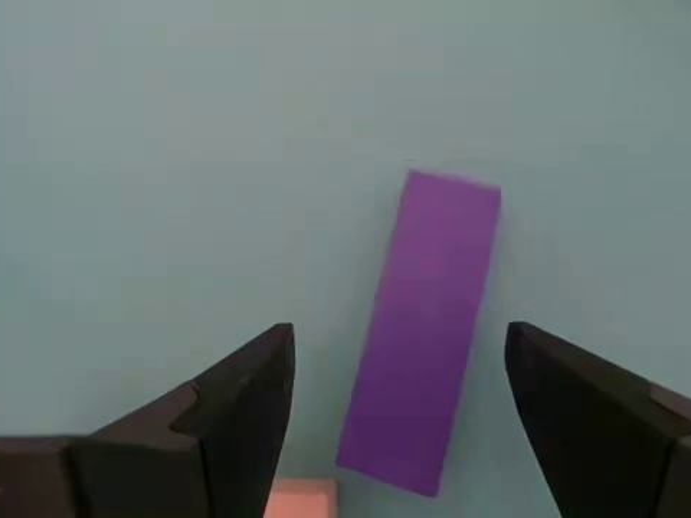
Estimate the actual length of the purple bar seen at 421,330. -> 7.5 centimetres
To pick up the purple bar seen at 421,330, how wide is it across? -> 2.4 centimetres
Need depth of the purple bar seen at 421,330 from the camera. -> 11.0 centimetres
